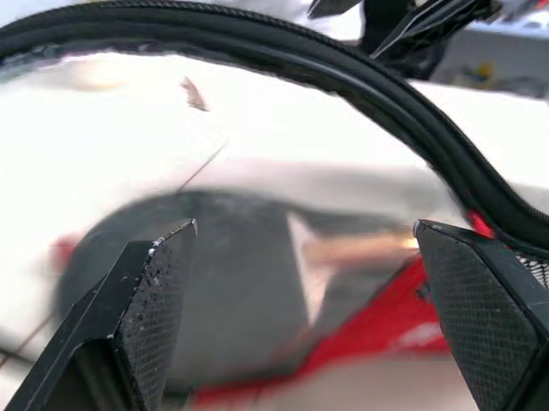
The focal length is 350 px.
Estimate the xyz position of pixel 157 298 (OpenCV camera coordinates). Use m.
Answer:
(-0.024, 0.019, 0.071)

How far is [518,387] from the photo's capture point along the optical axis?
6.0 centimetres

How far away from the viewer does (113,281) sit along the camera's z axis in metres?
0.065

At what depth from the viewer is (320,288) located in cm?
23.2

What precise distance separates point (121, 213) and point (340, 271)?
177mm

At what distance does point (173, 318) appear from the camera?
80 millimetres

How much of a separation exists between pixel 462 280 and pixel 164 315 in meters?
0.065

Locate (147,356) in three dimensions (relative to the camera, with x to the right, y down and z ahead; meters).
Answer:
(-0.024, 0.028, 0.065)

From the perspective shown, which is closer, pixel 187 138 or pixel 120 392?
pixel 120 392

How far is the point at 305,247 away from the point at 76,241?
6.66 inches

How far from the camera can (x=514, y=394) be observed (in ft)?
0.200

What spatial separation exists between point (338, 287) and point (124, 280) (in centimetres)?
18.6

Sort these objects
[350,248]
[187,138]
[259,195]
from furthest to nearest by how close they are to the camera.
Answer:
1. [187,138]
2. [259,195]
3. [350,248]

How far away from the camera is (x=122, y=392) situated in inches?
2.40

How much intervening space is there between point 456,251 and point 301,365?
0.134 metres

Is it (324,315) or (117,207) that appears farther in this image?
(117,207)

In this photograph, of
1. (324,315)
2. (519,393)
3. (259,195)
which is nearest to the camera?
(519,393)

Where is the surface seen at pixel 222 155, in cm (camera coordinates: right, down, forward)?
(-5.5, -5.3, 36.9)

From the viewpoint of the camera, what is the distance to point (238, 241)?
260 mm

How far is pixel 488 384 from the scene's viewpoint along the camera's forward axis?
67mm

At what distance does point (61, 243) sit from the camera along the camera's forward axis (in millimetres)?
255

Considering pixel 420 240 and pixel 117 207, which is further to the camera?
pixel 117 207

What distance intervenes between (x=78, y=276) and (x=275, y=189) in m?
0.170
